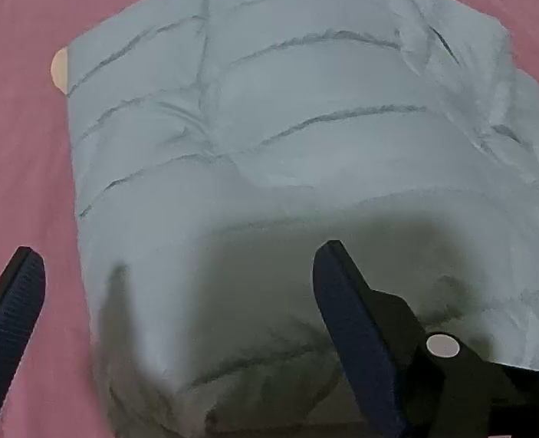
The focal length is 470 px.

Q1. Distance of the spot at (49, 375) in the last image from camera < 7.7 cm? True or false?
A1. False.

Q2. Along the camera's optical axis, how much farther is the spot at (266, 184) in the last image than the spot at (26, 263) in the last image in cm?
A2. 9.4 cm.

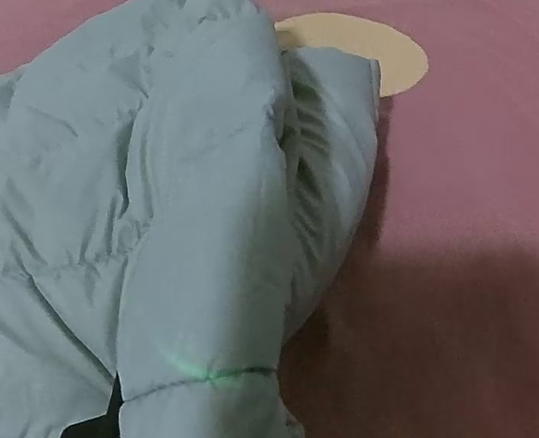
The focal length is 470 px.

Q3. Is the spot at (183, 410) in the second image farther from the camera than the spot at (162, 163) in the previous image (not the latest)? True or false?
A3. False.

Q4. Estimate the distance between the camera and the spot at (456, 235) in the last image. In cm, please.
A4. 17.2 cm.

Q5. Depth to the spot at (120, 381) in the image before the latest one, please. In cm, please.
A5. 15.4 cm.

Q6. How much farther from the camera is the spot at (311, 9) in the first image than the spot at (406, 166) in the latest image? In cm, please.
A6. 3.7 cm.

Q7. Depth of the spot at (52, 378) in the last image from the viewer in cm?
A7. 13.0 cm.

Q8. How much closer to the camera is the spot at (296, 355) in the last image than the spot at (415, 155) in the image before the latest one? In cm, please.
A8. 4.9 cm.

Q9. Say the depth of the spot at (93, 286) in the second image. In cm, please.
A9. 14.6 cm.

